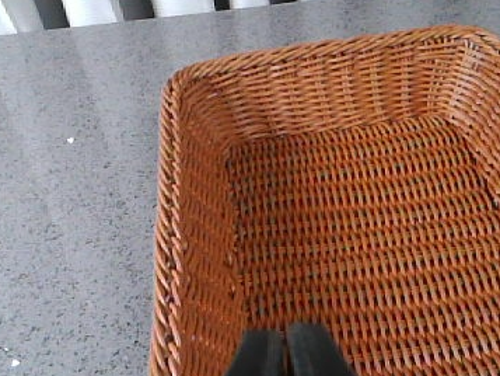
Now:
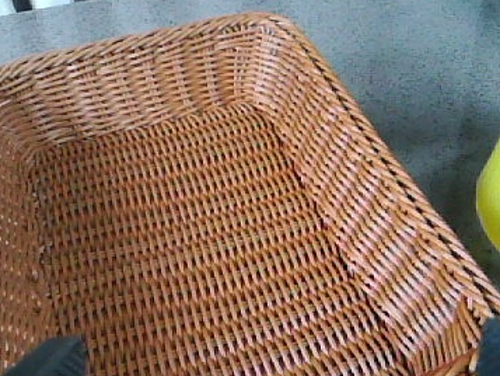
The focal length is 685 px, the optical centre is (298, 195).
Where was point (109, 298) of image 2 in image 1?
[298, 293]
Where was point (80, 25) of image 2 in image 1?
[275, 27]
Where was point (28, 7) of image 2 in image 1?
[227, 7]
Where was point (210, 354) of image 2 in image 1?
[396, 364]
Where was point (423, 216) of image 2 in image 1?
out of view
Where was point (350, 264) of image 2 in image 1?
out of view
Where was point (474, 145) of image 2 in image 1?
out of view
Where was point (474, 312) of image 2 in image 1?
out of view
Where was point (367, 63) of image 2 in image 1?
out of view
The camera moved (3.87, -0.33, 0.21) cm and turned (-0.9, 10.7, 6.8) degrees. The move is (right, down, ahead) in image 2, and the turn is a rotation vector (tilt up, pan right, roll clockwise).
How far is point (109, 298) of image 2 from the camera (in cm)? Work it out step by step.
Same point in image 1: (298, 293)
Lens distortion: small
With the camera's turn undone = (298, 293) rotated by (0.9, -10.7, -6.8) degrees = (180, 290)
Disparity in x = 180 - 109 = 71 px
Pixels from centre = 180 - 298 = -118 px
Depth = (focal length · move right - pixels from centre · move ahead) / disparity = (685 · 3.87 - (-118) · 0.21) / 71 = (2650.95 - (-24.78)) / 71 = 2675.73 / 71 = 37.7 cm
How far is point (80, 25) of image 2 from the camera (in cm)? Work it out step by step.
Same point in image 1: (275, 27)
Lens distortion: small
With the camera's turn undone = (275, 27) rotated by (0.9, -10.7, -6.8) degrees = (123, 23)
Disparity in x = 123 - 80 = 43 px
Pixels from centre = 123 - 298 = -175 px
Depth = (focal length · move right - pixels from centre · move ahead) / disparity = (685 · 3.87 - (-175) · 0.21) / 43 = (2650.95 - (-36.75)) / 43 = 2687.7 / 43 = 62.5 cm
